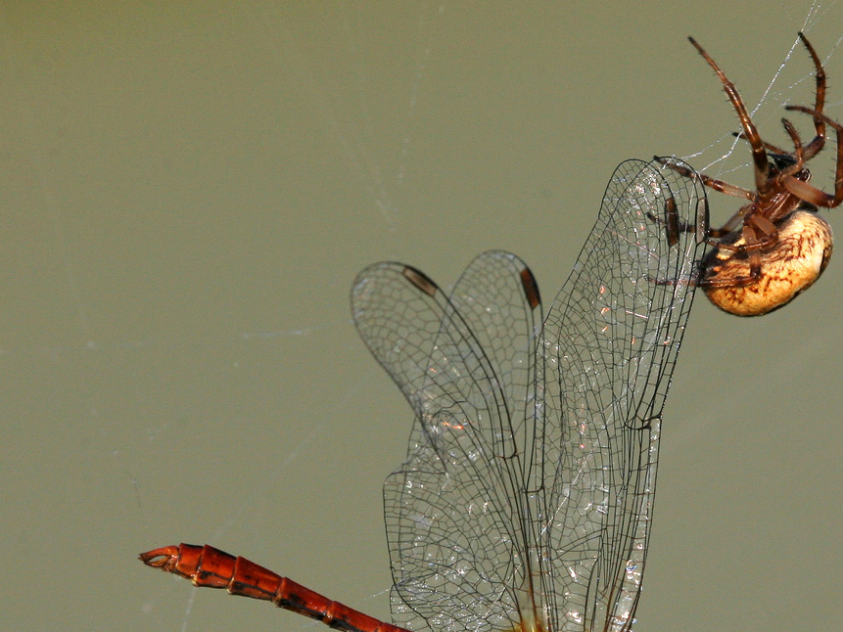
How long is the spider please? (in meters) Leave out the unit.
0.017
